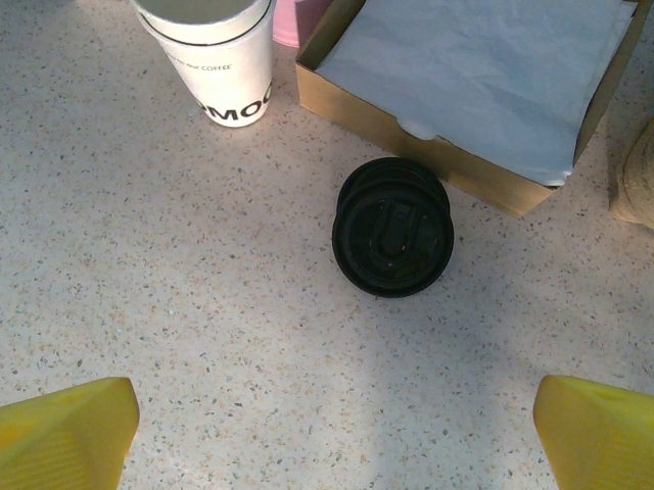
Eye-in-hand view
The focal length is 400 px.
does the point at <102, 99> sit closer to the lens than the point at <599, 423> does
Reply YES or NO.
NO.
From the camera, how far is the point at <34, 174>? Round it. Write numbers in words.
Thirteen inches.
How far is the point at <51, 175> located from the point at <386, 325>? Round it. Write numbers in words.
Twelve inches.
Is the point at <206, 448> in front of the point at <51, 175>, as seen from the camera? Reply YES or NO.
YES.
